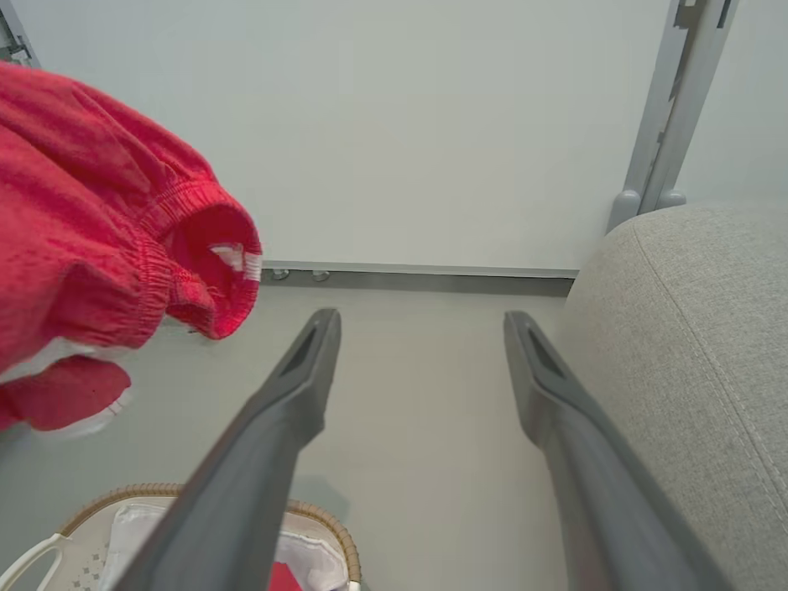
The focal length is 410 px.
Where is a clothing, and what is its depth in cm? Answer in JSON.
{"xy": [61, 228], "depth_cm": 15.5}
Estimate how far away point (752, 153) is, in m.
0.597
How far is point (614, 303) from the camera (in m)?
0.364
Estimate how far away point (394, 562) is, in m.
0.474
